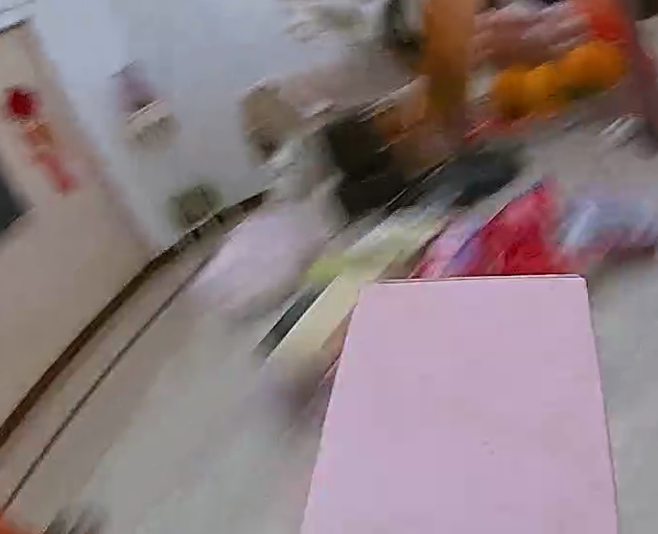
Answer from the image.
camera to the surface at x=190, y=148 distance pls
(Unit: millimeters) Format: JSON
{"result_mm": 3774}

Which object has the greater depth, the surface at x=35, y=362 or the surface at x=495, y=205? Format: JSON
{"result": "surface at x=35, y=362"}

Which one is deeper in the image, the surface at x=161, y=471 or the surface at x=549, y=138? Format: JSON
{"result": "surface at x=549, y=138"}

Is it the surface at x=371, y=265 or the surface at x=162, y=149 that's closer to the camera? Format: JSON
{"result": "surface at x=371, y=265"}

